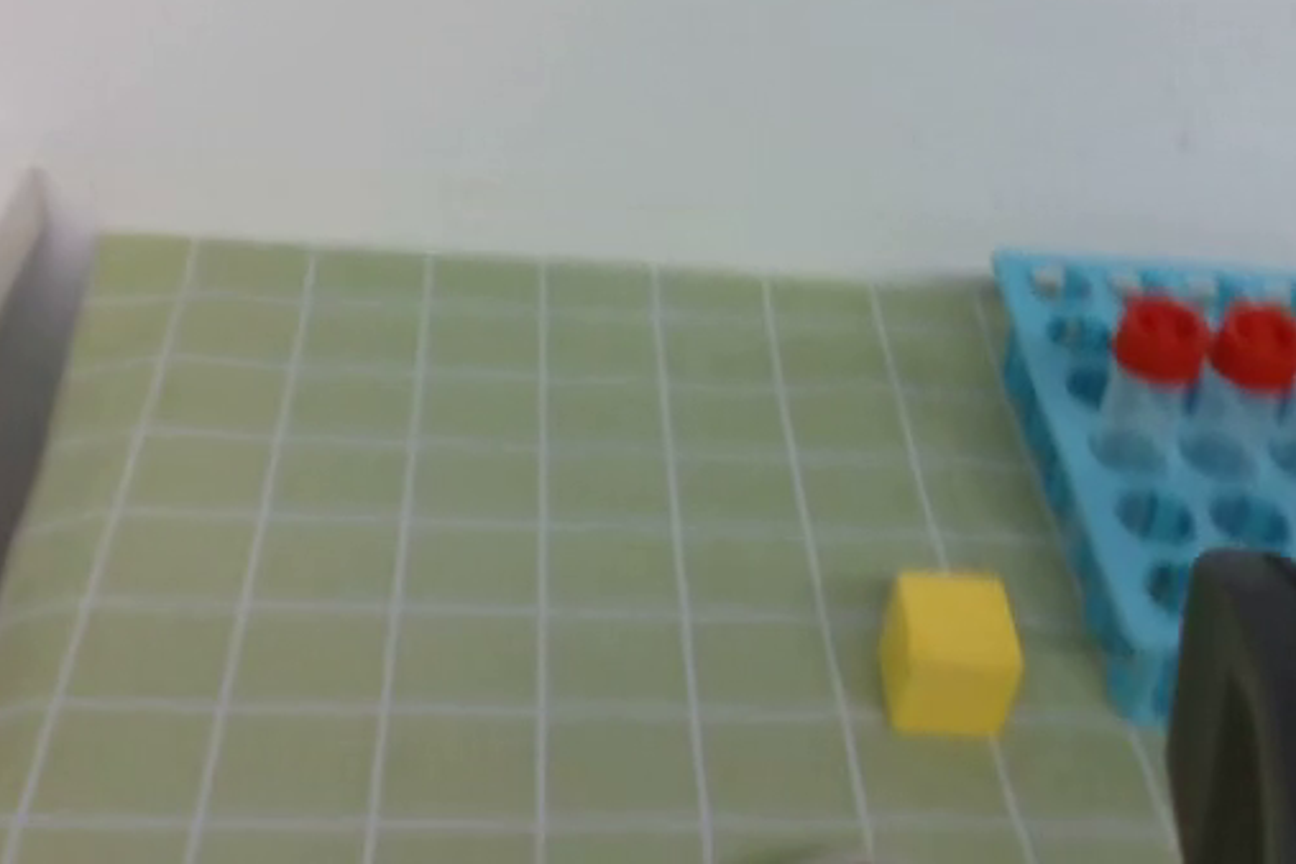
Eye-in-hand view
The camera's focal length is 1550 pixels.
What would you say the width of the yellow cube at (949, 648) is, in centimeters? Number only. 5.0
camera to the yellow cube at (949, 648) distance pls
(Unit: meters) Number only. 0.516
